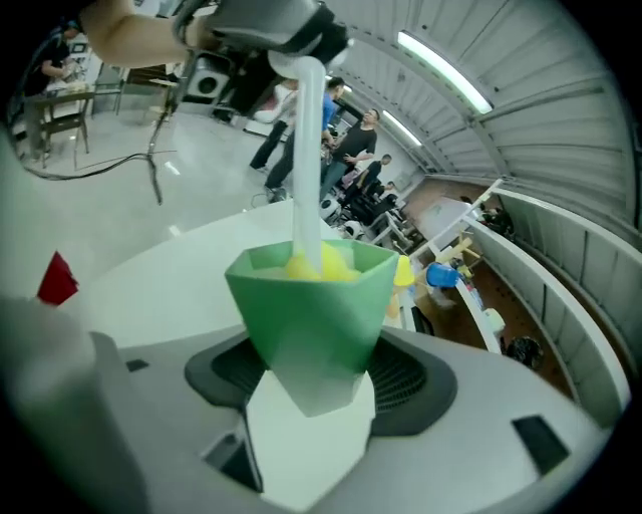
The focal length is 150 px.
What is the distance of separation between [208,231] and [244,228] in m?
0.078

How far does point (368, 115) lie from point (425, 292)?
2422 mm

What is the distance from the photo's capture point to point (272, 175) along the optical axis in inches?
73.76

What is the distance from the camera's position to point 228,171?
182.6cm

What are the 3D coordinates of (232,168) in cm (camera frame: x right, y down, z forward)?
(-130.7, -124.3, 192.4)

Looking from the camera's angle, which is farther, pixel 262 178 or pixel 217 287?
pixel 262 178

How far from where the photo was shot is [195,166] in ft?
4.935

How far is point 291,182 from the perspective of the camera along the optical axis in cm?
280.5

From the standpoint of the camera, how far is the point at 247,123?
3197 millimetres

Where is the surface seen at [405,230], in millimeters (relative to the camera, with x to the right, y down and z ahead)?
(1656, -398, 2669)

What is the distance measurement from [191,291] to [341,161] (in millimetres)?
2632

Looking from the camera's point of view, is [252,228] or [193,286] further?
[252,228]

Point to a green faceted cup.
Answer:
(311, 311)

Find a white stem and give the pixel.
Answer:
(307, 151)

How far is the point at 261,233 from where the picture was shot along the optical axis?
13.10 inches

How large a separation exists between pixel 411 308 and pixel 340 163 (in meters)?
2.285

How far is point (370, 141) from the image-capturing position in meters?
1.929

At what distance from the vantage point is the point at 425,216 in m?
2.147

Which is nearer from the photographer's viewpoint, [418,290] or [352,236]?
[418,290]
